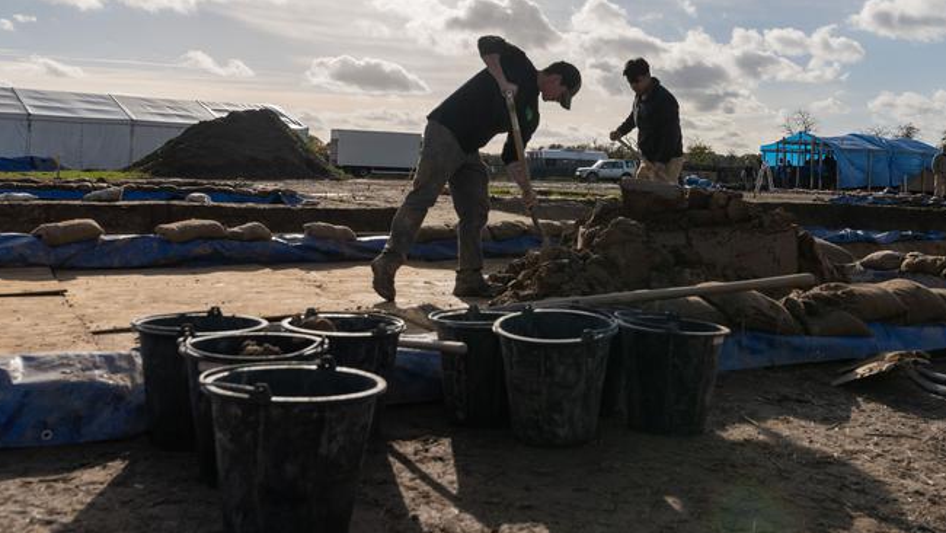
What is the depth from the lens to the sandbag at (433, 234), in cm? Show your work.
Edge pixels: (416, 236), (457, 232)
True size parallel to the image plane ≈ 40.0 cm
Apparent size = √((457 - 416)² + (236 - 232)²) = 41 px
Focal length ≈ 800 px
Depth = focal length · true size / apparent size = 800 · 40.0 / 41 = 780.5 cm
